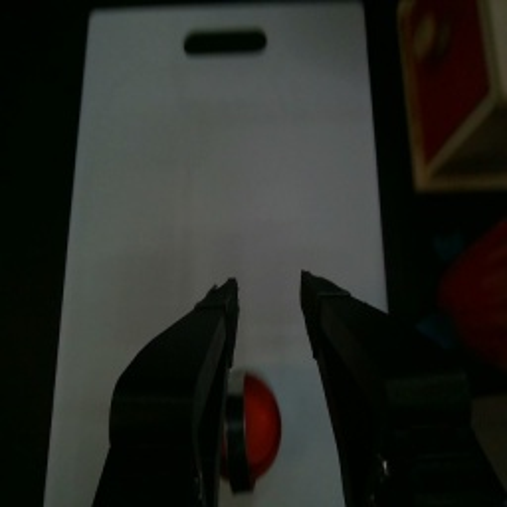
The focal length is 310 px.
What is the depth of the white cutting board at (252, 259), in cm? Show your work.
Actual span ≈ 26.8 cm
Opposite edges: (70, 243), (382, 272)
Apparent span = sqrt((382 - 70)^2 + (272 - 243)^2) = 313 px
Depth = focal length * actual span / apparent span = 310 * 26.8 / 313 = 26.5 cm
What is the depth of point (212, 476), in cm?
9.9
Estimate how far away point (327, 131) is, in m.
0.28
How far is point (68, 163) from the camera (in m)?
0.28
